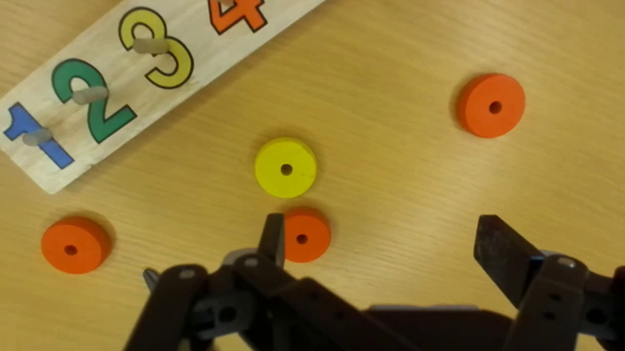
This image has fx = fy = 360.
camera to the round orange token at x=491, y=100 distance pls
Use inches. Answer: 8.0
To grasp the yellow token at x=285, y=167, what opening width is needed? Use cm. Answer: 3.6
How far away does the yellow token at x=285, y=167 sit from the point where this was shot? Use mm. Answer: 213
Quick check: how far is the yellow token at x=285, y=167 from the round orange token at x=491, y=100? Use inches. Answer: 4.9
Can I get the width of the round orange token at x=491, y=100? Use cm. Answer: 3.8
